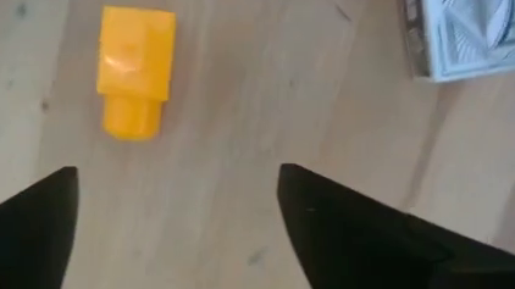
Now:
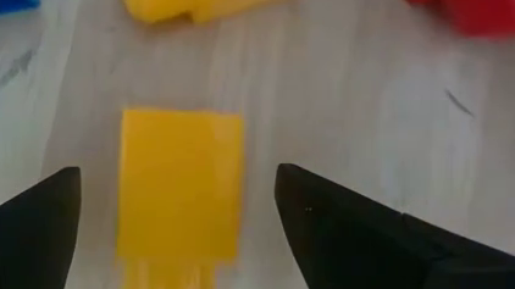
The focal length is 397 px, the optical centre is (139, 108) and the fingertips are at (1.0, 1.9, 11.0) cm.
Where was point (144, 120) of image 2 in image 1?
[115, 14]
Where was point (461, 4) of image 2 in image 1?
out of view
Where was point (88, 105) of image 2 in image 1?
[88, 8]
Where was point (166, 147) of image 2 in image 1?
[127, 30]
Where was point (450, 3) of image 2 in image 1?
out of view
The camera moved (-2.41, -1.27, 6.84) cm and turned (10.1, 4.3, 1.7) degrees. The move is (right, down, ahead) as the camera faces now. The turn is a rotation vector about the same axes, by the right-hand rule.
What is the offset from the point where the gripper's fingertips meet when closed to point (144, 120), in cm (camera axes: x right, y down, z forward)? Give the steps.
Match in image 1: (115, 14)
Lens distortion: small
Without the rotation = (115, 14) rotated by (-10.1, -4.3, -1.7) degrees = (84, 86)
Shift in x = 84 − 144 = -60 px
Pixels from centre = 84 − 139 = -55 px
Depth = (focal length × move right − pixels from centre × move ahead) ÷ shift = (397 × (-2.41) − (-55) × 6.84) ÷ (-60) = (-956.77 − (-376.2)) ÷ (-60) = -580.57 ÷ (-60) = 9.7 cm
Right of the camera = (x − centre x) × depth ÷ focal length = (144 − 139) × 9.7 ÷ 397 = 0.1 cm
Down from the camera = (y − centre y) × depth ÷ focal length = (120 − 108) × 9.7 ÷ 397 = 0.3 cm
From the fingertips = (right, down, depth) − fingertips = (0.1, 0.3, 9.7) − (1.0, 1.9, 11.0) = (-0.9, -1.6, -1.3) cm
Between the fingers? no
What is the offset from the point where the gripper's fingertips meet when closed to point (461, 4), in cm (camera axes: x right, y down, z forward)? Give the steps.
Match in image 1: out of view, so can't triangulate
Depth by eye ≈ 11.8 cm
Right of the camera ≈ 9.7 cm
Down from the camera ≈ -3.2 cm
From the fingertips = (right, down, depth) − fingertips = (9.7, -3.2, 11.8) − (1.0, 1.9, 11.0) = (8.7, -5.1, 0.8) cm
Between the fingers? no
